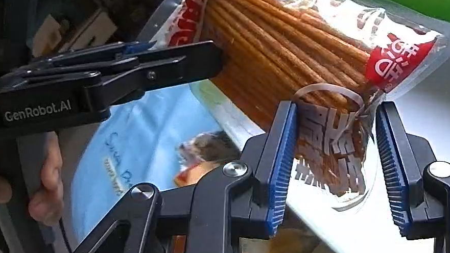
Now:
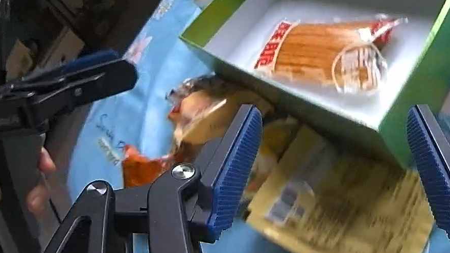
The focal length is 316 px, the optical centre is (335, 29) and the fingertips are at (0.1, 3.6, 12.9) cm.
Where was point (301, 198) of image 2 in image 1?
out of view
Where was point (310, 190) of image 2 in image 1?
out of view
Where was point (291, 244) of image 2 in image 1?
out of view
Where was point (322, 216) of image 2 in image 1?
out of view
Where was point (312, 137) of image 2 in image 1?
out of view
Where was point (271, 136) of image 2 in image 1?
[287, 243]
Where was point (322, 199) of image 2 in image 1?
out of view
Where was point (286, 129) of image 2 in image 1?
[303, 239]
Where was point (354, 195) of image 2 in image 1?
out of view
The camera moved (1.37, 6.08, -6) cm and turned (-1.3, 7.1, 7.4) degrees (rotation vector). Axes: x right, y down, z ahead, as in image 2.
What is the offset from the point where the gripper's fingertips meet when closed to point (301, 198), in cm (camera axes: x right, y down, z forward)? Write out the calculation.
Same point in image 1: out of view, so can't triangulate
Depth by eye ~ 19.3 cm
Right of the camera ~ -2.4 cm
Down from the camera ~ 11.5 cm
From the fingertips = (right, down, depth) - fingertips = (-2.4, 11.5, 19.3) - (0.1, 3.6, 12.9) = (-2.5, 7.9, 6.4) cm
Between the fingers? no
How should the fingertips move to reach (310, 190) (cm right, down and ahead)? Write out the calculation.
Same point in image 1: out of view, so can't triangulate
Depth by eye ~ 19.7 cm
Right of the camera ~ -1.7 cm
Down from the camera ~ 11.1 cm
From the fingertips = (right, down, depth) - fingertips = (-1.7, 11.1, 19.7) - (0.1, 3.6, 12.9) = (-1.8, 7.5, 6.8) cm
Between the fingers? no
